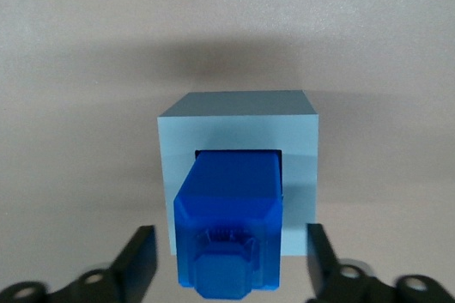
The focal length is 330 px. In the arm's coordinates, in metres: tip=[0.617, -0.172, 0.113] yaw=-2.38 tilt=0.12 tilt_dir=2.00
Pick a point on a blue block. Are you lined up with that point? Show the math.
Blue block: pixel (228, 204)
Where the gripper would land: (233, 228)
Gap right in the picture ≈ 0.000 m
Gap up in the picture ≈ 0.018 m
Picture right, in the arm's axes = (cos(yaw), sin(yaw)) = (cos(-2.38), sin(-2.38)) = (-0.724, -0.690)
Picture up, in the arm's axes = (-sin(yaw), cos(yaw)) = (0.690, -0.724)
Move = gap right × picture right + gap up × picture up = 0.000 × (-0.724, -0.690) + 0.018 × (0.690, -0.724) = (0.012, -0.013) m
New position = tip + move = (0.617, -0.172) + (0.012, -0.013) = (0.629, -0.185) m
Distance to move = √(0.012² + (-0.013)²) = 0.018 m
Lined up (within 0.02 m)? 0.018 < 0.02, so yes
